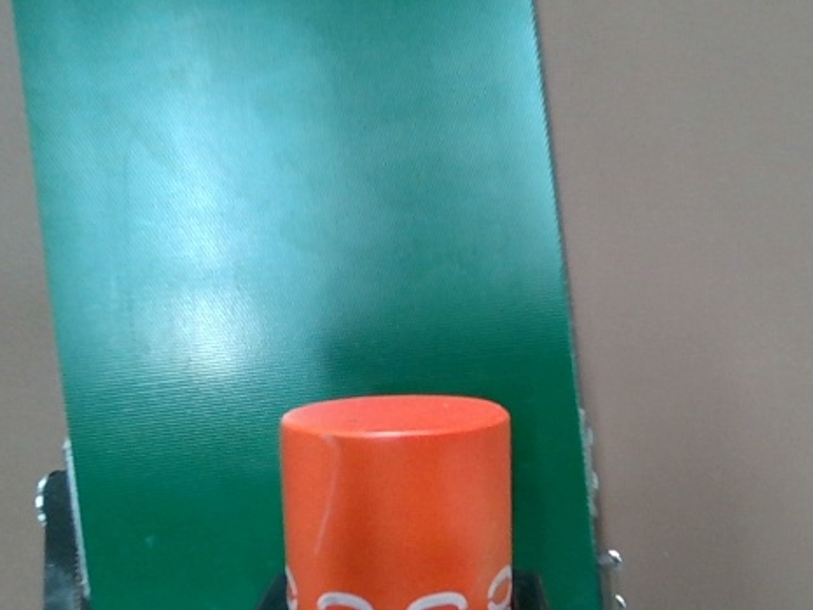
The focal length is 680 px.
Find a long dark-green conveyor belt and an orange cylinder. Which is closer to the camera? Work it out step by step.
Long dark-green conveyor belt: at (287, 117), depth ≈ 19.7 cm
Orange cylinder: at (396, 483), depth ≈ 11.6 cm
Comparison: 11.6 < 19.7
Closer: orange cylinder
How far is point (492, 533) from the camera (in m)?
0.125
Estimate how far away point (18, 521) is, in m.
0.259
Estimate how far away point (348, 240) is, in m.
0.198
